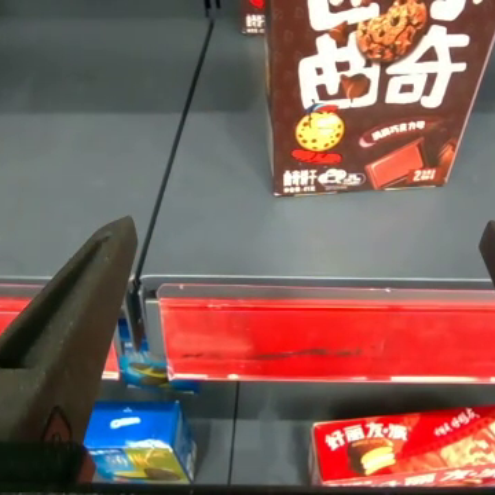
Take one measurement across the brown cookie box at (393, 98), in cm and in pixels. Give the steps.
True size ≈ 9.2 cm
Edges: (268, 98), (475, 98)
Apparent size = 475 - 268 = 207 px
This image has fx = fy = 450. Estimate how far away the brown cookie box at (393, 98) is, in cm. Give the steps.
Depth = focal length · true size / apparent size = 450 · 9.2 / 207 = 20.0 cm
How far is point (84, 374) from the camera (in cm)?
8.7
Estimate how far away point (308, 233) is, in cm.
21.9
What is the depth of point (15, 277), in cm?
20.4
